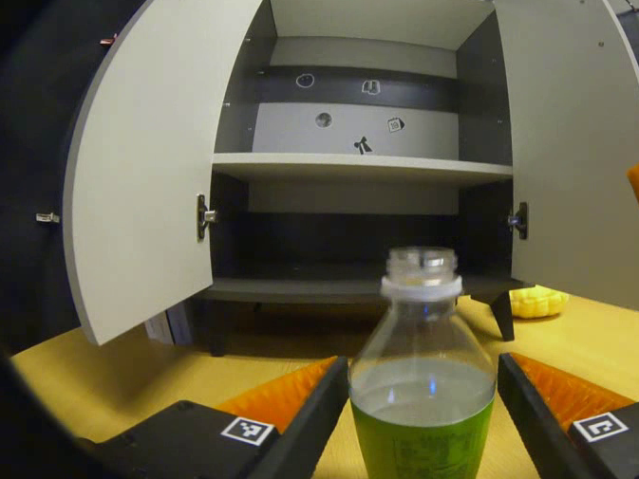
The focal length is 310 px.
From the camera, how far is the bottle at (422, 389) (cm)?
10.1 cm.
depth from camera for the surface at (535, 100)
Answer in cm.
31.3 cm.
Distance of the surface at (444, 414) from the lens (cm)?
9.5 cm.
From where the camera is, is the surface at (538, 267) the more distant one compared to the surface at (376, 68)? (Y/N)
N.
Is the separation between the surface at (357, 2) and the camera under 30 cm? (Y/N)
N.
